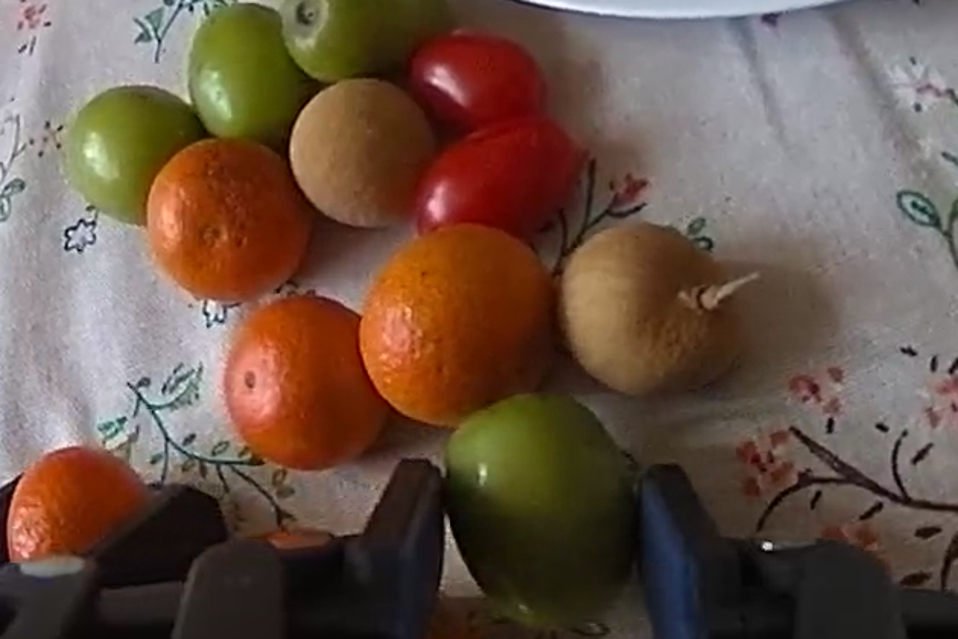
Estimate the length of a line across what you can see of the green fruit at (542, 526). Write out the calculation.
Real size ~ 3.0 cm
Edge pixels: (542, 394), (542, 626)
Size in the image = 626 - 394 = 232 px
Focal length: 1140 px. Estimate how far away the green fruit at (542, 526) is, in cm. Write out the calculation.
Depth = focal length * real size / size in the image = 1140 * 3.0 / 232 = 14.7 cm
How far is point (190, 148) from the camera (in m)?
0.212
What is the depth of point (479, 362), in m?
0.175
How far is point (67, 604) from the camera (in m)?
0.082
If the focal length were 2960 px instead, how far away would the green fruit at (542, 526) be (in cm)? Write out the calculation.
Depth = focal length * real size / size in the image = 2960 * 3.0 / 232 = 38.3 cm
